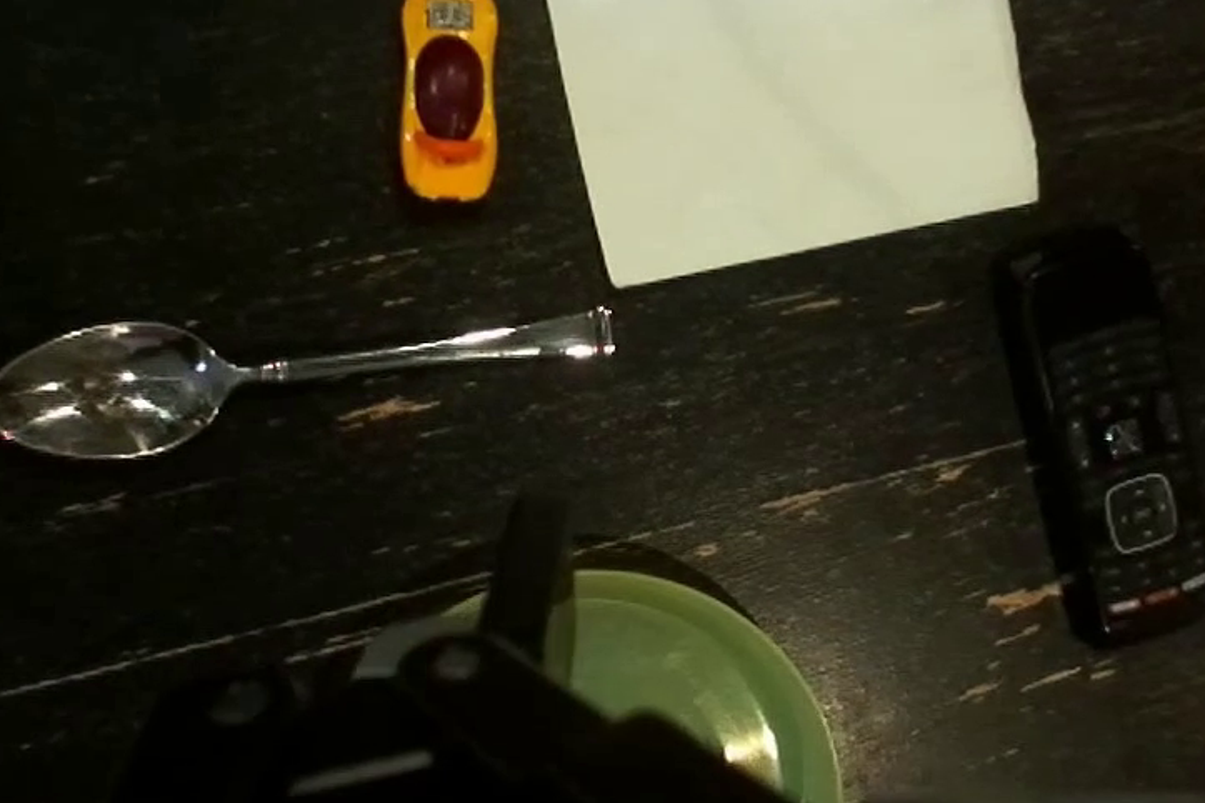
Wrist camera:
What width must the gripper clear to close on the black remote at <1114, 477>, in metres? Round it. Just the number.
0.06
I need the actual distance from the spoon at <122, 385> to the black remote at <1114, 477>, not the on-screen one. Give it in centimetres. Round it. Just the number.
34
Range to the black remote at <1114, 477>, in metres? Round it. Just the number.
0.44
